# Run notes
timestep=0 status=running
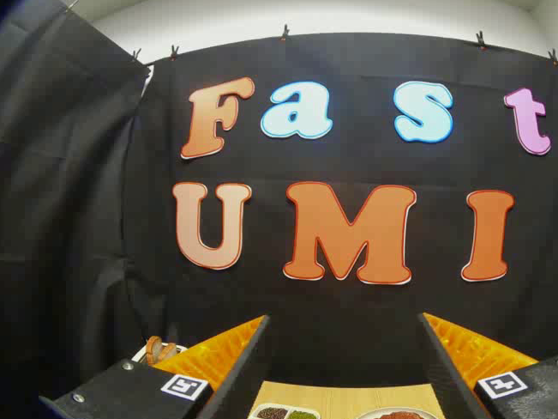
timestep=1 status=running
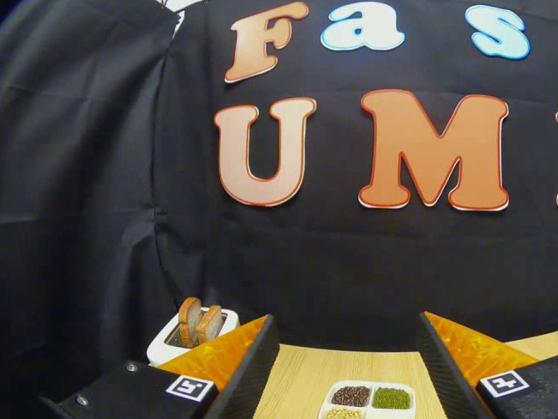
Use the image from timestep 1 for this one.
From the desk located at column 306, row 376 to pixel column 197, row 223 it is 597 mm.
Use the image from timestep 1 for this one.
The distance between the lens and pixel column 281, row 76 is 679 mm.
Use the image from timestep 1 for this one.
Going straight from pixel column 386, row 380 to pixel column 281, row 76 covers 866 mm.
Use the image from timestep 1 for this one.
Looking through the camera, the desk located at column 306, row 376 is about 497 mm away.
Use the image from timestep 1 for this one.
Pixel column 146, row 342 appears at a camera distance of 814 mm.
